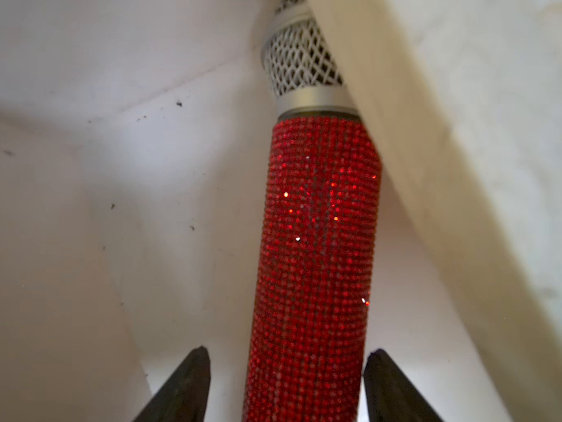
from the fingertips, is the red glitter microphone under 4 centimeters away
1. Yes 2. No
1
